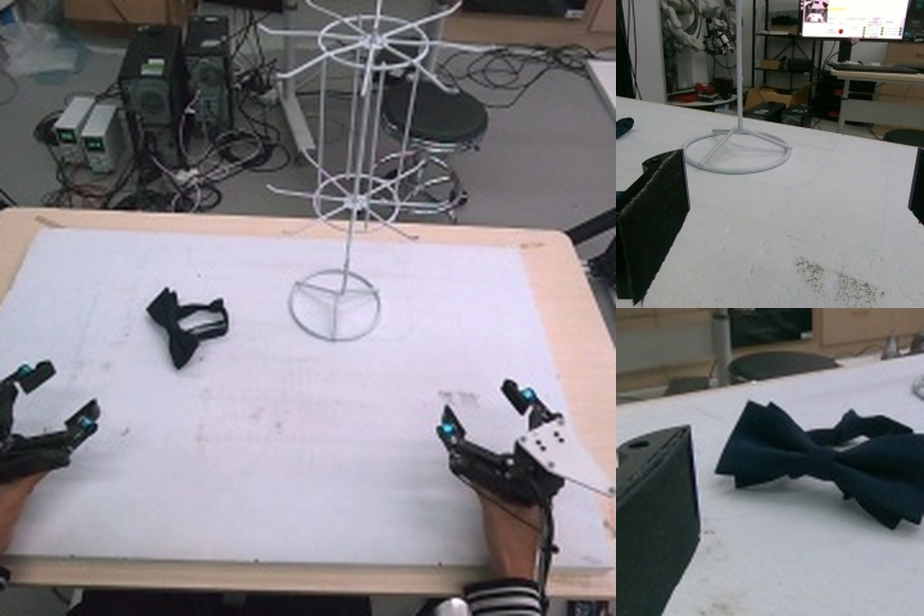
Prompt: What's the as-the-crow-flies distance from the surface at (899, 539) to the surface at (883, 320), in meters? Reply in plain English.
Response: The distance is about 3.15 metres.

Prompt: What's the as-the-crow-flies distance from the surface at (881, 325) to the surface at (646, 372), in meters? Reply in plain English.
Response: The distance is about 1.52 metres.

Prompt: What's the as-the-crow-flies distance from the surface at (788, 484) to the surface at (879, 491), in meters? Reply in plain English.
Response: The distance is about 0.06 metres.

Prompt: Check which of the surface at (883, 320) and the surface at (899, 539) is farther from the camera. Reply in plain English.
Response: I think the surface at (883, 320).

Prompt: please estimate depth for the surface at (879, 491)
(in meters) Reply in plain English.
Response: I'd estimate 0.24 metres.

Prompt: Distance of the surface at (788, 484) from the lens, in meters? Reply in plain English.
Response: 0.29 metres or so.

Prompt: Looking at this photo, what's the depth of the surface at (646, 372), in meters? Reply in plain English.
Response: I'd say 2.59 metres.

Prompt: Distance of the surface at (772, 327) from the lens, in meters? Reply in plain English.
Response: About 2.83 metres.

